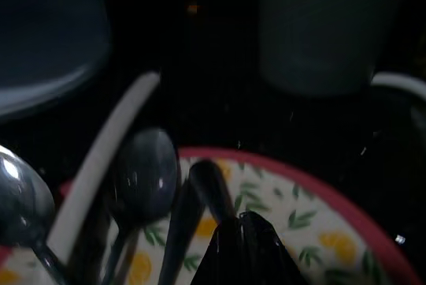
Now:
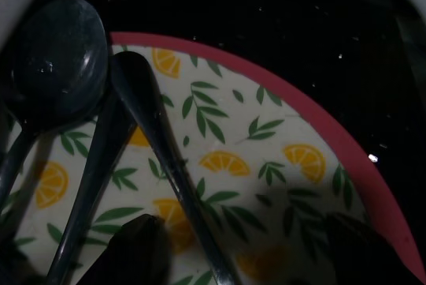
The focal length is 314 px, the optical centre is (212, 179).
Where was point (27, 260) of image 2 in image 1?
out of view
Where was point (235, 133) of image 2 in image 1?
[277, 223]
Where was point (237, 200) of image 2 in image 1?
hidden
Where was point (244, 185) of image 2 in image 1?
hidden
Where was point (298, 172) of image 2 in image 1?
[333, 255]
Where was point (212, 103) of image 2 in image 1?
[257, 200]
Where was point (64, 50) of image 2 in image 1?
[147, 166]
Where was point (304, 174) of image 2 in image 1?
[337, 257]
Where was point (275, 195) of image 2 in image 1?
[314, 276]
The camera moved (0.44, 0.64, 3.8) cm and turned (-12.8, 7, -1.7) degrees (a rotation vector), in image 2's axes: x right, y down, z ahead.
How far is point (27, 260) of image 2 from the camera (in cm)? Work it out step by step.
In image 1: out of view, so can't triangulate
Depth ≈ 10.0 cm
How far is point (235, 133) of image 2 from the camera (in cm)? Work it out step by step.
In image 1: (277, 223)
Lens distortion: small
Without the rotation = (277, 223) rotated by (12.8, -7, 1.7) degrees = (237, 154)
Parallax in y = 154 - 133 = 21 px
Pixels from centre = 154 - 179 = -25 px
Depth = (focal length × move down - pixels from centre × move ahead) / parallax = (314 × 0.64 - (-25) × 3.8) / 21 = (200.96 - (-95)) / 21 = 295.96 / 21 = 14.1 cm
